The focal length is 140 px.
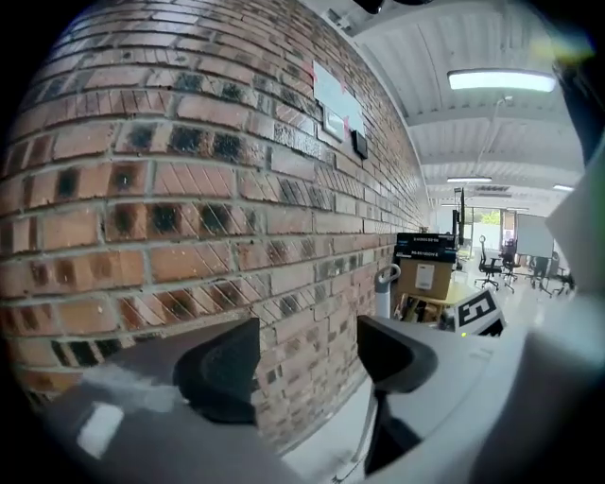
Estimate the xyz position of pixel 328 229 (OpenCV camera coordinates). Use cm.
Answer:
(5.7, -4.3, 35.8)

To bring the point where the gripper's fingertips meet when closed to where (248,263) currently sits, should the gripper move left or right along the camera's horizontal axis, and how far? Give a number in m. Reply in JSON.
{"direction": "left", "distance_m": 0.104}

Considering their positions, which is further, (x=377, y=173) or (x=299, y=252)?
(x=377, y=173)

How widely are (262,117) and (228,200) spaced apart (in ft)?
0.582

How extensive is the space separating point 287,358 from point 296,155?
470 millimetres

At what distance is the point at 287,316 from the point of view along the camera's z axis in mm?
292

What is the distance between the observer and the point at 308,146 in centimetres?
29.0

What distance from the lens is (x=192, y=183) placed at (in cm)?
15.8

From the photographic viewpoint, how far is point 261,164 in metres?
0.224

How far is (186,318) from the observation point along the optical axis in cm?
16.1

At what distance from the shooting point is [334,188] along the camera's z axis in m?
0.361

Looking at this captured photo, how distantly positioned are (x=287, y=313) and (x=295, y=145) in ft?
1.185

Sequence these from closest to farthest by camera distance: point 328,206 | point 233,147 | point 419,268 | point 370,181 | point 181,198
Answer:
point 181,198 < point 233,147 < point 328,206 < point 370,181 < point 419,268

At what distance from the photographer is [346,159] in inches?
15.45

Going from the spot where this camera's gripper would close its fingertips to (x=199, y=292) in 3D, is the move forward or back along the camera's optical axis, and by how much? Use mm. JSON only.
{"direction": "forward", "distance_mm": 66}

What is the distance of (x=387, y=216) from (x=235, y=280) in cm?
73.3

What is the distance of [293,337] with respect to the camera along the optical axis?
30.7 centimetres

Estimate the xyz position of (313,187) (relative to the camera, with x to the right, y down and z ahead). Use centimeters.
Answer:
(1.7, -13.2, 31.0)

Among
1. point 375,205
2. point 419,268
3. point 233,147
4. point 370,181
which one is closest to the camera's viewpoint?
point 233,147

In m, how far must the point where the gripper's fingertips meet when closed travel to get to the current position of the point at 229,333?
0.069

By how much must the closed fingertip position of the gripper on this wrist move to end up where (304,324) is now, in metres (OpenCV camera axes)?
(-0.011, 0.143, 0.220)

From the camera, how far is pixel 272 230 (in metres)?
0.253

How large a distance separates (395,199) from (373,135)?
413 millimetres

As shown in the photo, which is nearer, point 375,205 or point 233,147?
point 233,147

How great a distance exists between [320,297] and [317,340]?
0.140 metres

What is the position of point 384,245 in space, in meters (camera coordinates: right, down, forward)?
(0.393, -0.004, 0.666)

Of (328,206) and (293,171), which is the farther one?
(328,206)
